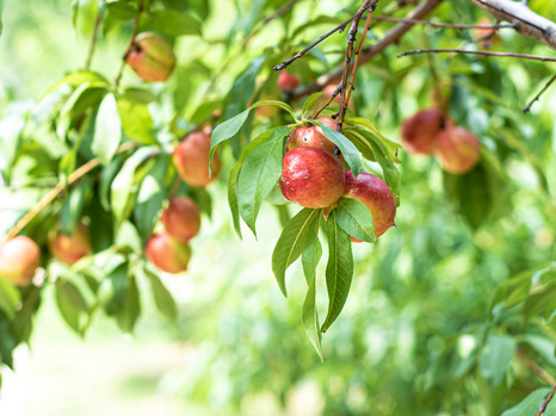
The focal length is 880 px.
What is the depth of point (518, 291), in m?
1.051
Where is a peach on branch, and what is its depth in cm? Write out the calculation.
Pixel: (312, 178)
Endpoints: (283, 166), (344, 190)
Apparent size = √((344 - 283)² + (190 - 166)²) = 66 px
True size ≈ 5.5 cm
Depth = focal length × true size / apparent size = 880 × 5.5 / 66 = 73.3 cm
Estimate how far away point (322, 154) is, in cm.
74.2
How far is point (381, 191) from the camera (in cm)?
77.3
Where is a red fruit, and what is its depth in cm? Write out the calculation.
Pixel: (372, 199)
Endpoints: (351, 172), (391, 227)
Apparent size = √((391 - 351)² + (227 - 172)²) = 68 px
True size ≈ 6.0 cm
Depth = focal length × true size / apparent size = 880 × 6.0 / 68 = 77.6 cm
